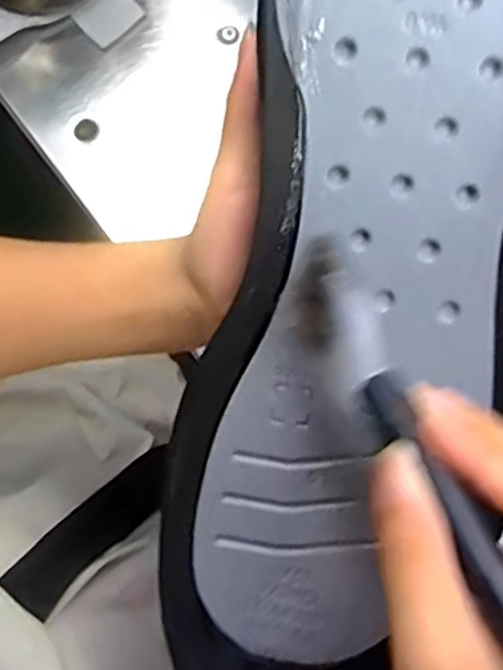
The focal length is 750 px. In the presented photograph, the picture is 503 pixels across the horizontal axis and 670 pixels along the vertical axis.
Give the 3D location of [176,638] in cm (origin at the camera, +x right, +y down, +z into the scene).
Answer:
(-2.9, 12.0, 30.6)

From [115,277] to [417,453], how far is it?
6.06 inches

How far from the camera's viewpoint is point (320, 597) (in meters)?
0.298

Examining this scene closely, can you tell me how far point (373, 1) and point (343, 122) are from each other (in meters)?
0.040

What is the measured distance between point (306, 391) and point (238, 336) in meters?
0.033

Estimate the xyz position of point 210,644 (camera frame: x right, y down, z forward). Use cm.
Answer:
(-1.6, 12.2, 30.6)

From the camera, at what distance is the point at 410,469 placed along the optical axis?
0.212 m

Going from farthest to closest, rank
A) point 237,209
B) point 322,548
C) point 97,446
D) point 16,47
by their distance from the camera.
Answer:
point 16,47, point 97,446, point 322,548, point 237,209

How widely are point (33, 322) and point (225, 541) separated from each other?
4.76 inches

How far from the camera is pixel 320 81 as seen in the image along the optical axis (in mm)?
251

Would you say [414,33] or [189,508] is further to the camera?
[189,508]

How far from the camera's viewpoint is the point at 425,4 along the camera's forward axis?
24.0 centimetres

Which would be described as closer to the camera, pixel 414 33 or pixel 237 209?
pixel 414 33

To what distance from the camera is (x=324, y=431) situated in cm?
29.0

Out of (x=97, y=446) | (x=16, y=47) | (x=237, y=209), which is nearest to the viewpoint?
(x=237, y=209)

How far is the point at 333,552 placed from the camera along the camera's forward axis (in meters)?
0.296

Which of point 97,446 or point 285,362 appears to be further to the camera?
point 97,446

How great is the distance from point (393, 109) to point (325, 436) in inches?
4.92

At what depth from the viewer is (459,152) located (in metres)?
0.251

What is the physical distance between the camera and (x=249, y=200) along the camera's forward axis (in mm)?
267

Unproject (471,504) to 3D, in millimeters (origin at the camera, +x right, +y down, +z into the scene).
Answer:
(60, 46, 205)

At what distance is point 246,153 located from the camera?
0.859ft

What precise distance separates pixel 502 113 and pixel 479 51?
2.2 centimetres
